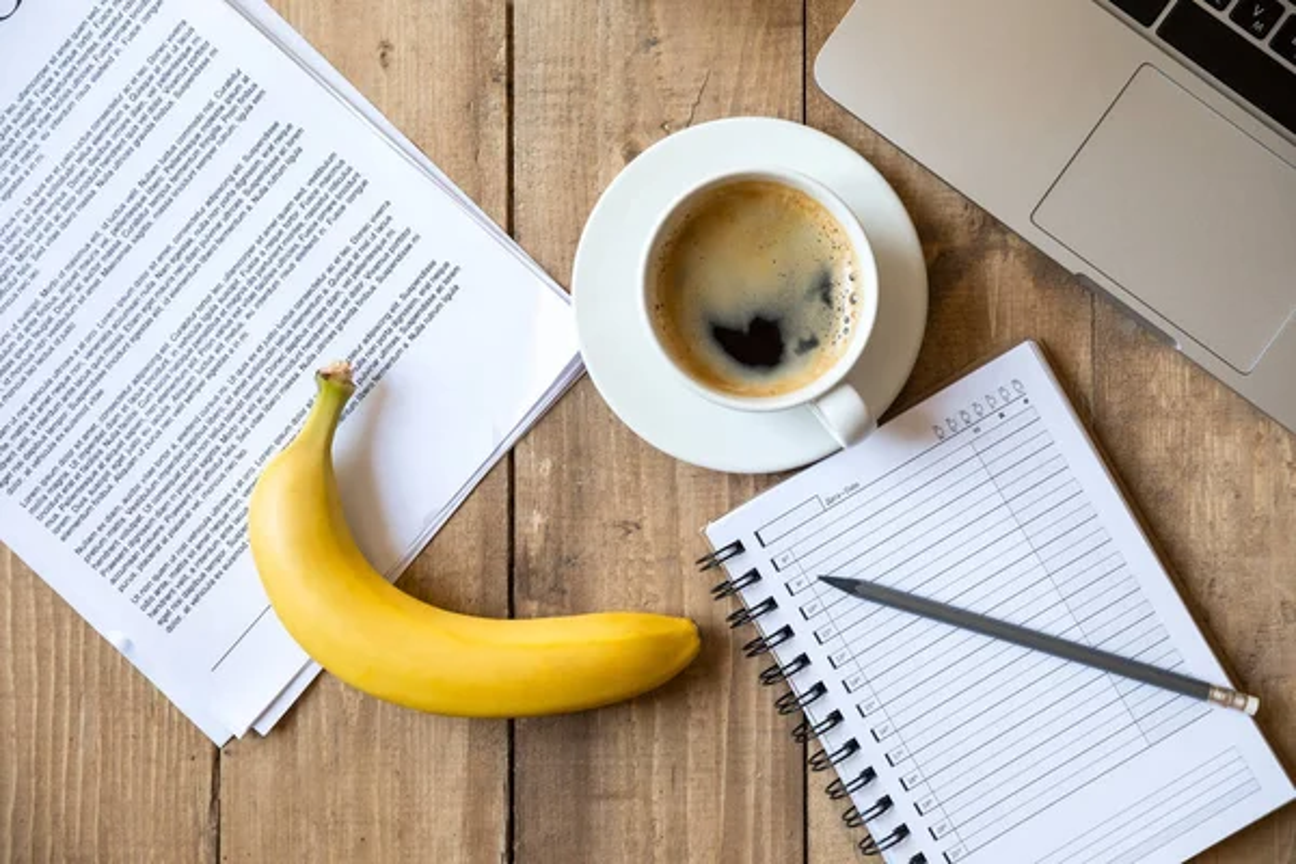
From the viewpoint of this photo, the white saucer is 0.800 m away.
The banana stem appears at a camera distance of 0.812 m.
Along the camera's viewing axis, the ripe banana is 0.803 m out.
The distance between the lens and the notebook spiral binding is 0.817 m.
